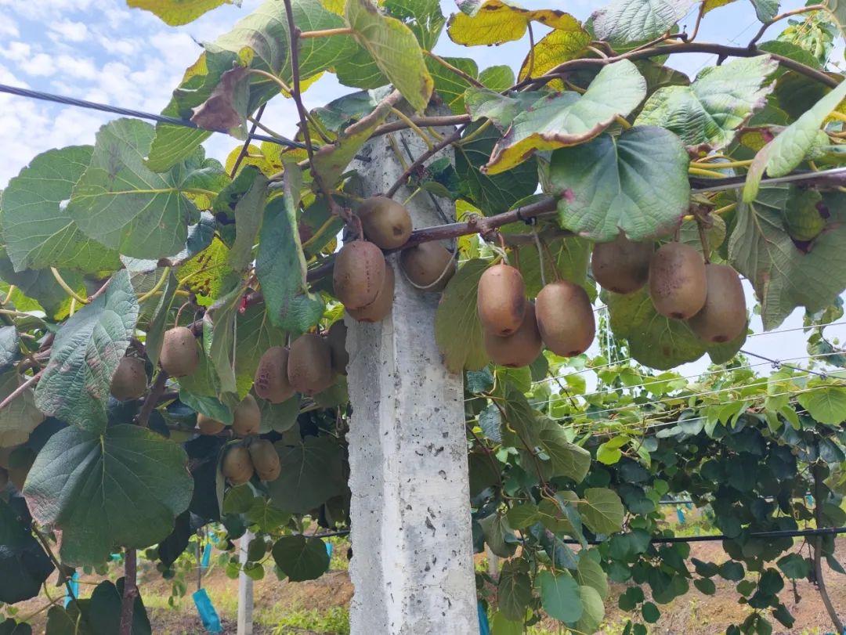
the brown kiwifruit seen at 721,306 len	0.059 metres
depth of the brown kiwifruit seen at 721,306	0.836 metres
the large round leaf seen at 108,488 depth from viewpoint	1.090 metres
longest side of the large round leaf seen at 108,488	0.159 metres
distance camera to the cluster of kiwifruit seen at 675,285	0.813 metres
